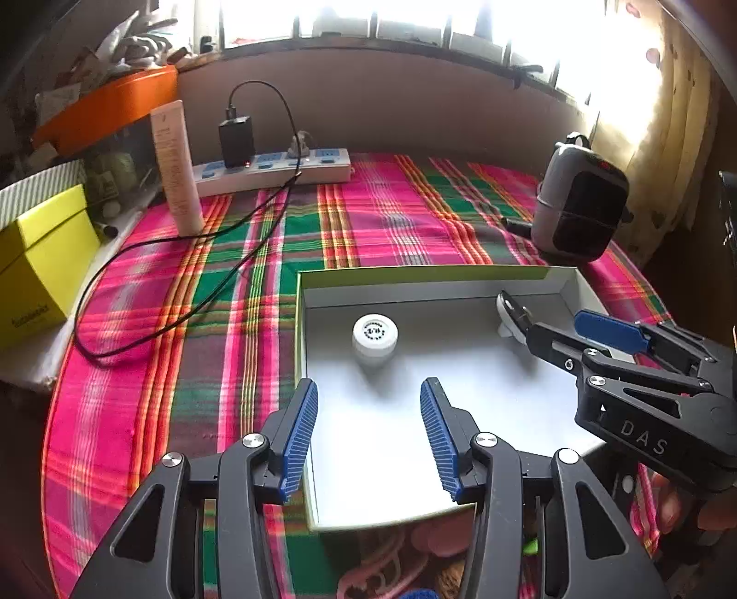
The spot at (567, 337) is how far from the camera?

Approximately 11.7 cm

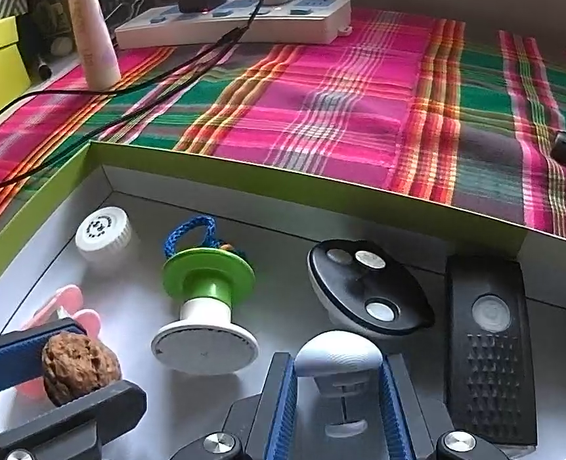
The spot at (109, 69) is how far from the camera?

Approximately 31.7 cm

